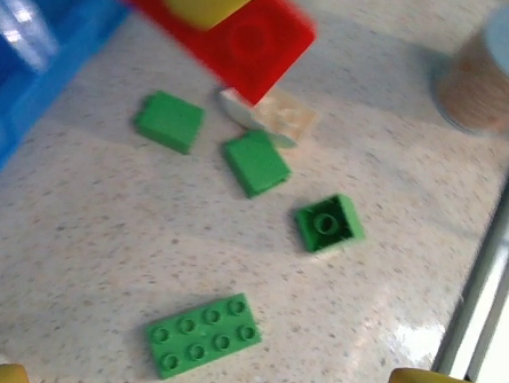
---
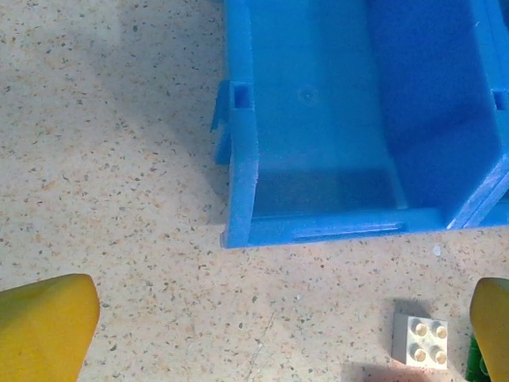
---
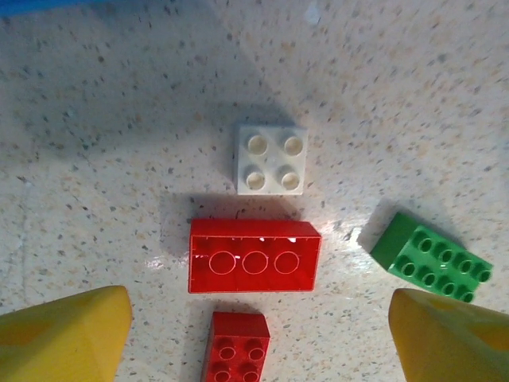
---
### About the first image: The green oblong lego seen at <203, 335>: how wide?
1.3 in

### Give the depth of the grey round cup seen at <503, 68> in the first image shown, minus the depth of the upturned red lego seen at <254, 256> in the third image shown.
5.9 in

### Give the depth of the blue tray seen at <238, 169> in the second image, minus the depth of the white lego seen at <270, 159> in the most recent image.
1.0 in

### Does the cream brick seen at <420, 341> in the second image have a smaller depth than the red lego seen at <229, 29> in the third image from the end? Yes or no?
No

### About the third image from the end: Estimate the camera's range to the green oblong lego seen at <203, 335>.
10.3 in

